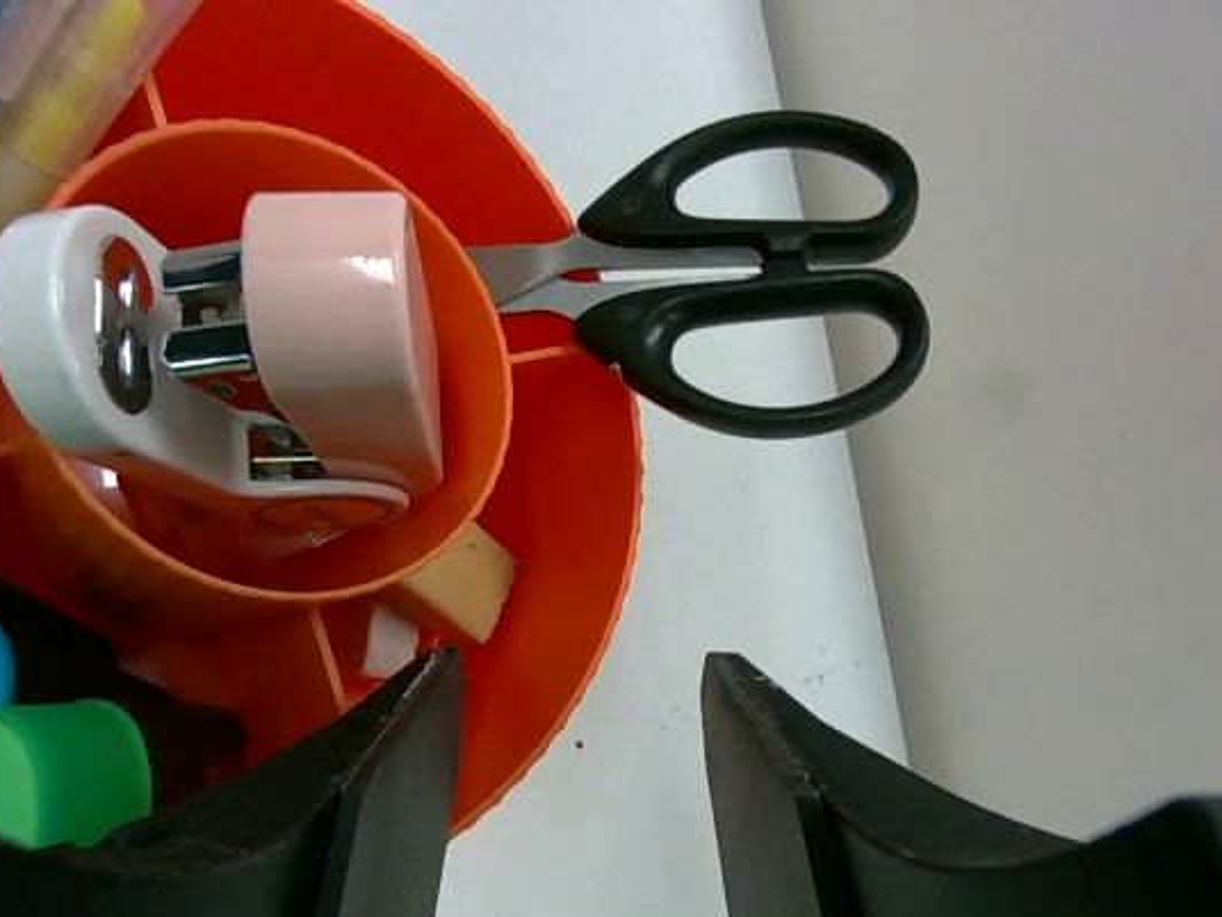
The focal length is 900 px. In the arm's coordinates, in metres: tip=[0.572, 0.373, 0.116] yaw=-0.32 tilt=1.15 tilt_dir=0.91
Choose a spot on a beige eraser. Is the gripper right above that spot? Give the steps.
Beige eraser: pixel (457, 594)
Where the gripper would land: (509, 673)
Gap right in the picture: about -0.005 m
Gap up in the picture: about 0.015 m
Picture right, in the arm's axes = (cos(yaw), sin(yaw)) = (cos(-0.32), sin(-0.32)) = (0.949, -0.315)
Picture up, in the arm's axes = (-sin(yaw), cos(yaw)) = (0.315, 0.949)
Move = gap right * picture right + gap up * picture up = -0.005 * (0.949, -0.315) + 0.015 * (0.315, 0.949) = (0.000, 0.016) m
Goal = tip + move = (0.572, 0.373) + (0.000, 0.016) = (0.572, 0.389) m
Length of the move = sqrt(0.000^2 + 0.016^2) = 0.016 m
Lined up (within 0.02 m)? 0.016 < 0.02, so yes
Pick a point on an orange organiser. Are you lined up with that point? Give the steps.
Orange organiser: pixel (290, 92)
Where the gripper would land: (509, 673)
Gap right in the picture: about -0.046 m
Gap up in the picture: about 0.102 m
Picture right, in the arm's axes = (cos(yaw), sin(yaw)) = (cos(-0.32), sin(-0.32)) = (0.949, -0.315)
Picture up, in the arm's axes = (-sin(yaw), cos(yaw)) = (0.315, 0.949)
Move = gap right * picture right + gap up * picture up = -0.046 * (0.949, -0.315) + 0.102 * (0.315, 0.949) = (-0.012, 0.111) m
Goal = tip + move = (0.572, 0.373) + (-0.012, 0.111) = (0.560, 0.484) m
Length of the move = sqrt((-0.012)^2 + 0.111^2) = 0.112 m
Lined up (within 0.02 m)? 0.112 >= 0.02, so no
